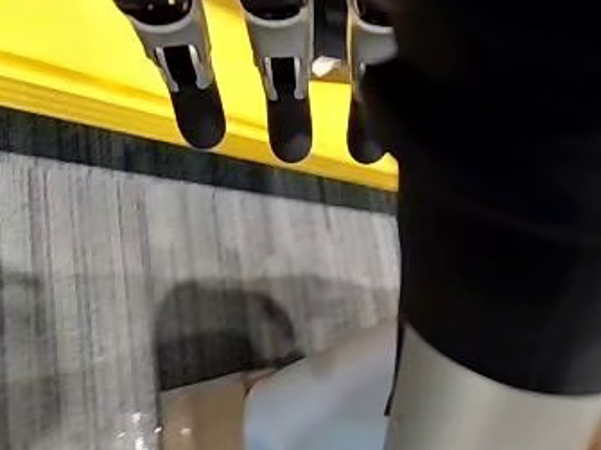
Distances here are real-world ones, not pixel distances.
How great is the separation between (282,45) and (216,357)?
50.8 cm

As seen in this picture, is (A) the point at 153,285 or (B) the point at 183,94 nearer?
(B) the point at 183,94

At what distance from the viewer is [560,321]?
0.059 meters

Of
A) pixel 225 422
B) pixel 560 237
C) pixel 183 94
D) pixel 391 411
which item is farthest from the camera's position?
pixel 225 422

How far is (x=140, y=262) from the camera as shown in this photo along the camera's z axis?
60.5 centimetres

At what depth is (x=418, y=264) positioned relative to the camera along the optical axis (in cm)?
6.8

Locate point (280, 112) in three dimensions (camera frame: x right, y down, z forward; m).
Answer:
(-0.006, -0.035, 0.176)

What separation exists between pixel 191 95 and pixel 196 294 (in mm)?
483

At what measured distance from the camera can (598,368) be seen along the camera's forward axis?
61mm

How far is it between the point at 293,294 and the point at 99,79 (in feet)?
1.208

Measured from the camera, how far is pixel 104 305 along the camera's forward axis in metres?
0.568

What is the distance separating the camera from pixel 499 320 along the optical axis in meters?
0.062

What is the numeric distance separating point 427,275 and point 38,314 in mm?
543

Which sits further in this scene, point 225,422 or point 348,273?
point 348,273

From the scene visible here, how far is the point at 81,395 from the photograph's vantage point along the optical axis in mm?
527

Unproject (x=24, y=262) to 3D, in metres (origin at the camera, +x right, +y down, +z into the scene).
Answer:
(-0.261, 0.038, 0.548)

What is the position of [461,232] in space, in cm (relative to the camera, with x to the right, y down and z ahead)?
(1.9, 0.1, 6.1)

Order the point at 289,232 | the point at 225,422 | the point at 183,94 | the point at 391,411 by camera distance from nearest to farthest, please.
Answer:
the point at 391,411, the point at 183,94, the point at 225,422, the point at 289,232

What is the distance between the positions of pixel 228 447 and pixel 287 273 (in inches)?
10.14

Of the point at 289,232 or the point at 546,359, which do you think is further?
the point at 289,232

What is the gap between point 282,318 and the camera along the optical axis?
687mm

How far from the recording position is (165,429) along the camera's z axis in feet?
1.811
